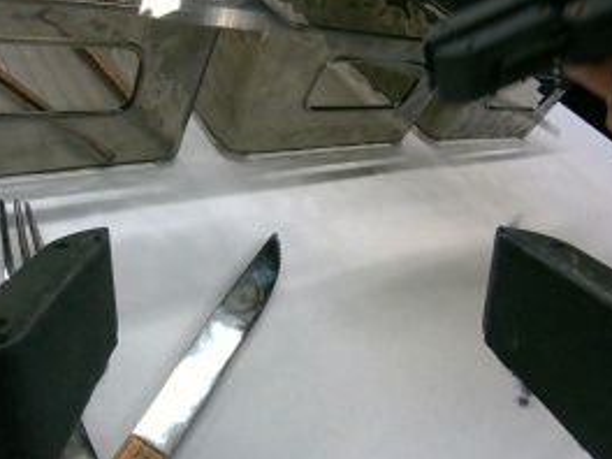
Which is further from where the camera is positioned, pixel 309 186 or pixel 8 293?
pixel 309 186

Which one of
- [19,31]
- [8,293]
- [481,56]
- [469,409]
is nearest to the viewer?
[8,293]

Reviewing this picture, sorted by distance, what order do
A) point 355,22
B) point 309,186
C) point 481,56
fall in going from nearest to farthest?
point 481,56, point 309,186, point 355,22

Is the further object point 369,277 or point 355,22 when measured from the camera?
point 355,22

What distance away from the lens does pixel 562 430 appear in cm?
22.4

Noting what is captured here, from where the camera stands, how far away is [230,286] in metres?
0.201

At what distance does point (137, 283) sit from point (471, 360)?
14.8cm

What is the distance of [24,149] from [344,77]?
0.252 metres

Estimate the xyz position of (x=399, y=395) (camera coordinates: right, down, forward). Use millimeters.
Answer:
(36, 64, 199)

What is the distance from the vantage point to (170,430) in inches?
5.77

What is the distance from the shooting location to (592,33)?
0.172 metres

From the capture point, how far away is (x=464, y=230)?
30.9cm

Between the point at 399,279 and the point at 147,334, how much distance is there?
0.421ft

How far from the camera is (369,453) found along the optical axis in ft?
0.575

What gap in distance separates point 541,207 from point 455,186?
7.8 centimetres

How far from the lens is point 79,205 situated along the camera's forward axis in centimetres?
19.5

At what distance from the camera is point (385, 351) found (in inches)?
8.37

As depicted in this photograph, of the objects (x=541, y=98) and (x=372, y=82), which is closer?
(x=372, y=82)

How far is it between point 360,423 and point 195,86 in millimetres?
149

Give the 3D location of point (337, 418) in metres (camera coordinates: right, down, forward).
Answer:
(0.011, 0.066, 0.179)

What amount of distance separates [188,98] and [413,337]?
14.3 cm

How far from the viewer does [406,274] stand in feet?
0.836

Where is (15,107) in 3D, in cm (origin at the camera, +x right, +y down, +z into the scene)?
(-13.0, -5.5, 21.3)
